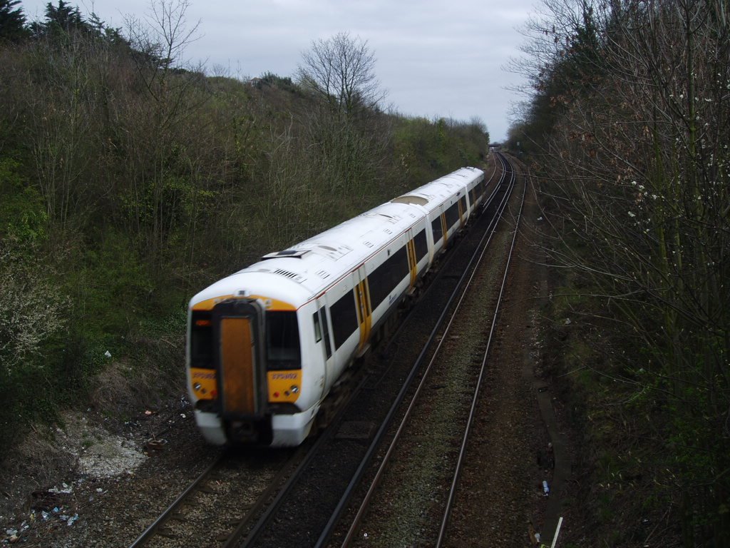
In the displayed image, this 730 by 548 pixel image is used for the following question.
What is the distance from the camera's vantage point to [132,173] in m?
14.3

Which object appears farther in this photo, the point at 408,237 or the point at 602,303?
the point at 408,237

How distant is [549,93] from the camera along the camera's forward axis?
23.3 m

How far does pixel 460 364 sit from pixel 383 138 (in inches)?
864

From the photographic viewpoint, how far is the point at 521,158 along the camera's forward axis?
66188 millimetres

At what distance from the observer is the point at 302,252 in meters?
10.2

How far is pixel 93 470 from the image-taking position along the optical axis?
28.2ft

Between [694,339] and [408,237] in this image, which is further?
[408,237]

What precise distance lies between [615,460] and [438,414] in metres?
3.15

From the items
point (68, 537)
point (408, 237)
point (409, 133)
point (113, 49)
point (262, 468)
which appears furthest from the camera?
point (409, 133)

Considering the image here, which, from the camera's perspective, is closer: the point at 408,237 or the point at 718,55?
the point at 718,55

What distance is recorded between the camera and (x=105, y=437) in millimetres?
9438

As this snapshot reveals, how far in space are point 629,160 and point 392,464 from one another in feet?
16.9

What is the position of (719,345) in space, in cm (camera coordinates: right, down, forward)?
(314, 64, 551)

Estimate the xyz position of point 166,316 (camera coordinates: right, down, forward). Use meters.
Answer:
(-4.19, 0.89, 13.11)

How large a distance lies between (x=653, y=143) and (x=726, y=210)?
5.95ft

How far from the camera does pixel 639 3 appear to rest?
21.4ft

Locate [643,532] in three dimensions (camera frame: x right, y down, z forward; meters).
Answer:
(3.06, 2.85, 6.84)

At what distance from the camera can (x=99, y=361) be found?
10594 millimetres

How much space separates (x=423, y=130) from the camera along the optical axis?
4962cm

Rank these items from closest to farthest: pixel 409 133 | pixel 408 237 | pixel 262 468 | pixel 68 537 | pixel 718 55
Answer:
pixel 718 55 < pixel 68 537 < pixel 262 468 < pixel 408 237 < pixel 409 133

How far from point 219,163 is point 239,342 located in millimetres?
9907

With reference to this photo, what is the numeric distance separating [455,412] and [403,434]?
1.25 meters
